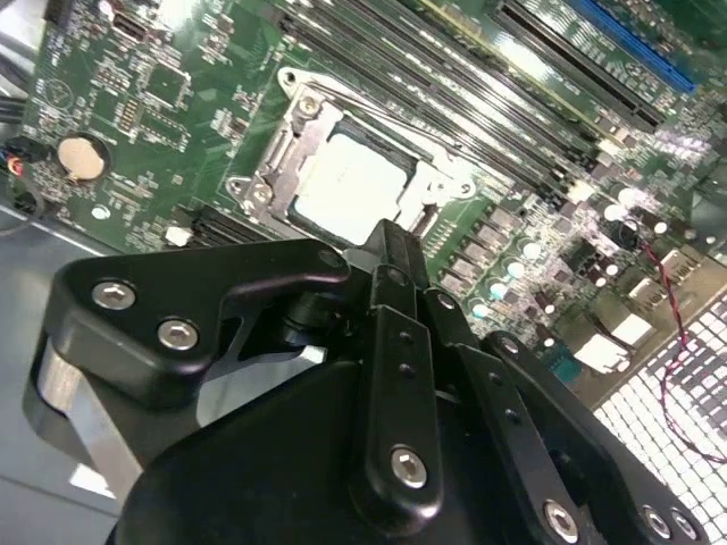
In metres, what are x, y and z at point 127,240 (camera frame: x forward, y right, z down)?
(0.230, -0.121, -0.015)

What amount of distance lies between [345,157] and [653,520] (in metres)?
0.167

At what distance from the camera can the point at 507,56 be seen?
19.0cm

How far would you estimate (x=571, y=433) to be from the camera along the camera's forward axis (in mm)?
96

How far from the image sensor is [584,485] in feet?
0.297

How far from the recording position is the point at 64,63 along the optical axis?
0.630 feet

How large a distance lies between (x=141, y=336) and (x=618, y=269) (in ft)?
0.783

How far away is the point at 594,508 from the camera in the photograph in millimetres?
85

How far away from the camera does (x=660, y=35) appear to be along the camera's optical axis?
16.2 centimetres

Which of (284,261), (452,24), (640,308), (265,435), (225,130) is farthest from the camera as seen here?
(640,308)

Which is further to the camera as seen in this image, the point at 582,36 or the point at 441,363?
the point at 582,36

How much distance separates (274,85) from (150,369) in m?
0.163

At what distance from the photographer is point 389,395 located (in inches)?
2.93

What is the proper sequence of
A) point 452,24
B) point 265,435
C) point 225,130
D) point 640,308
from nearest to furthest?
point 265,435 → point 452,24 → point 225,130 → point 640,308

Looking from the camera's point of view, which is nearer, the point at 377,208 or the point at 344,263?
the point at 344,263

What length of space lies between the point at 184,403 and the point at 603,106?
0.209 m

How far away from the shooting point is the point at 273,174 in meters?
0.210

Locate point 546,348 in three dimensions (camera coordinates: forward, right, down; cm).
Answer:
(26.1, 10.8, 4.5)

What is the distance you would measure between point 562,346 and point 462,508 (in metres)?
0.214

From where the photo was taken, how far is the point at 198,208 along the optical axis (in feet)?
0.730

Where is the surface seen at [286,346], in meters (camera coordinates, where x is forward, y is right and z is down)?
(0.108, -0.018, 0.018)

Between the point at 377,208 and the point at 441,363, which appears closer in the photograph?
the point at 441,363
